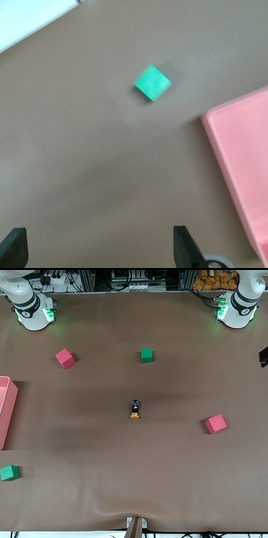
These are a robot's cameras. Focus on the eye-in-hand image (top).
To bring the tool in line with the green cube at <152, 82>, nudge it right.
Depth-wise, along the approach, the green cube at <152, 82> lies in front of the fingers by 32 centimetres.
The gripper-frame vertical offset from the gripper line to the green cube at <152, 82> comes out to 13 centimetres up.
